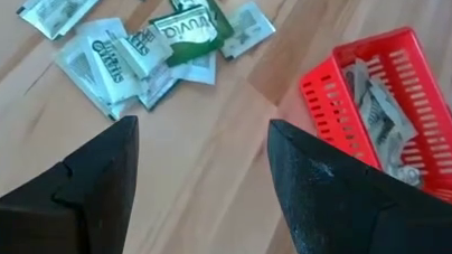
Quick one: is the pale packet at (254, 28) under 69 mm wide? Return a boolean.
True
What's the length of the vector from the pale packet at (254, 28) to the red basket at (435, 153)?
Approximately 202 mm
What's the camera depth reading for the pale packet at (254, 28)?
Approximately 325 mm
